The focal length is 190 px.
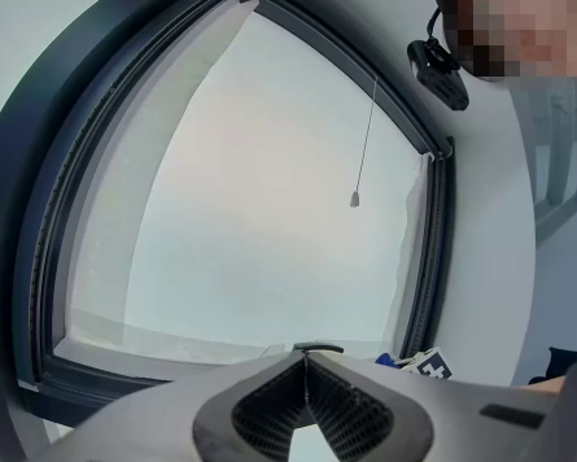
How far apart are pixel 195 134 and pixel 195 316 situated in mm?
284

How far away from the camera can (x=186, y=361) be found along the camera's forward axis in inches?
10.11

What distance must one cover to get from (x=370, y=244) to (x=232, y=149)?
372 mm

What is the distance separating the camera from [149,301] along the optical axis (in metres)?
0.245

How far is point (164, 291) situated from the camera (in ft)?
0.839

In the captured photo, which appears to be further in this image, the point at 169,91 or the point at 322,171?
the point at 322,171

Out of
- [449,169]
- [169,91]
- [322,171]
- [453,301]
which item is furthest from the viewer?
[449,169]

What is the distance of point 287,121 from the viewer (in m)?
0.367

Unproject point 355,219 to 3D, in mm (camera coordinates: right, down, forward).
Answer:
(157, -28, 441)

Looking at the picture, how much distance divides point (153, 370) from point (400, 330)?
0.625 metres

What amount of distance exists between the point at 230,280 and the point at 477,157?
84.9 centimetres

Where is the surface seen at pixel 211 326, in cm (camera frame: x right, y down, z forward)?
(-12.5, 15.0, 28.3)

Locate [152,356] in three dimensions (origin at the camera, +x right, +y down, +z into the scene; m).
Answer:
(-0.215, 0.185, 0.234)

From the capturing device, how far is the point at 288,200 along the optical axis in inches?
14.17

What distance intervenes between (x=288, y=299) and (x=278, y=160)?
0.257 metres

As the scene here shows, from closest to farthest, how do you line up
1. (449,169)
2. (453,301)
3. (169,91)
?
(169,91) → (453,301) → (449,169)

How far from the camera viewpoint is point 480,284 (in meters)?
0.394

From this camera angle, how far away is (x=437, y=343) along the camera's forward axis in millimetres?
433

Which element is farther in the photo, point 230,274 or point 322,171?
point 322,171

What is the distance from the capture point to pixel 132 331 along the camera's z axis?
227 mm

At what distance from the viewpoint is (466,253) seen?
45.9cm

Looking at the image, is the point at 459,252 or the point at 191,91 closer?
the point at 191,91

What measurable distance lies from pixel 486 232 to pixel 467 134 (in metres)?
0.400
